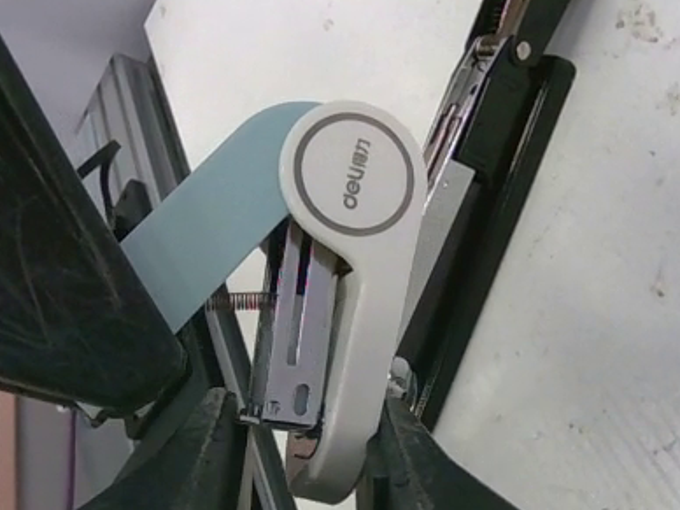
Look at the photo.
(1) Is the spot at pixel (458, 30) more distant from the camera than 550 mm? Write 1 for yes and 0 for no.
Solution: 0
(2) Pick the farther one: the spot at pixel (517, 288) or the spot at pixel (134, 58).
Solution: spot at pixel (134, 58)
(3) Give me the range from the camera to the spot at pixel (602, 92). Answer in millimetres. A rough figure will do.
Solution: 256
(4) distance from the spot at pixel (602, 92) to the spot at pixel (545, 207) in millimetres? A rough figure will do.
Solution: 41
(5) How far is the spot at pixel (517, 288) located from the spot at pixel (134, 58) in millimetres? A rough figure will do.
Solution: 551
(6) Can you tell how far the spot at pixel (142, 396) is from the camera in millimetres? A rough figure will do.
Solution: 107
